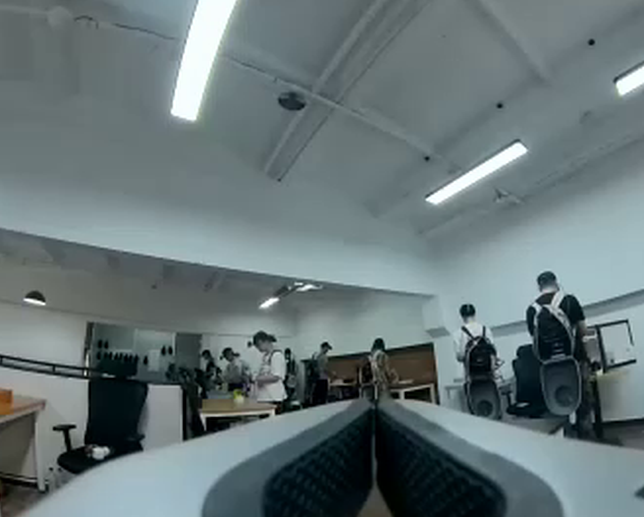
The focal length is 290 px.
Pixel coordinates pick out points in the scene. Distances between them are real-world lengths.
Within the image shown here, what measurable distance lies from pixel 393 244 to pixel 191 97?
3.302m

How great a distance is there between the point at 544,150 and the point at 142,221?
14.881ft

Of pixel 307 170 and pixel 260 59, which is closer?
pixel 260 59

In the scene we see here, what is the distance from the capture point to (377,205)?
4.249 meters

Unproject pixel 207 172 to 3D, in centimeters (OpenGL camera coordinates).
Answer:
(-132.6, 97.2, -327.7)

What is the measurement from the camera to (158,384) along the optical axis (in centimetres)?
239.0

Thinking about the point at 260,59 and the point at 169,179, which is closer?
the point at 260,59

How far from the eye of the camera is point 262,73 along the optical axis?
1910mm

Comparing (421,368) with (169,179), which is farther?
(421,368)

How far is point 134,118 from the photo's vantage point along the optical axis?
297.8cm

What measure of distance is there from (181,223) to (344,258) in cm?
197.6

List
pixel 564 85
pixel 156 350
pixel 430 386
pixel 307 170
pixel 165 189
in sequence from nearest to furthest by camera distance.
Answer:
pixel 564 85 < pixel 165 189 < pixel 307 170 < pixel 430 386 < pixel 156 350

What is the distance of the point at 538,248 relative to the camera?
3.168 meters

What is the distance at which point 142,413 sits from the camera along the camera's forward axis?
2.241 metres

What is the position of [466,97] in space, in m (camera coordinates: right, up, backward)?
(1.375, 1.605, -2.461)

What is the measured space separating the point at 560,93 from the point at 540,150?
32.99 inches

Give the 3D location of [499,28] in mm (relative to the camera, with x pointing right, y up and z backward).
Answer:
(1384, 1912, -1769)

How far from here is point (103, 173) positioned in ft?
8.933

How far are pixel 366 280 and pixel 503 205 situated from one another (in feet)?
7.420

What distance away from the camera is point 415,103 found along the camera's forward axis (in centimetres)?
262.0

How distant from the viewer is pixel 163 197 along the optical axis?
2979 mm

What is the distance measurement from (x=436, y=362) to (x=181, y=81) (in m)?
4.840

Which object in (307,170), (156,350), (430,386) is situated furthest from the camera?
(156,350)
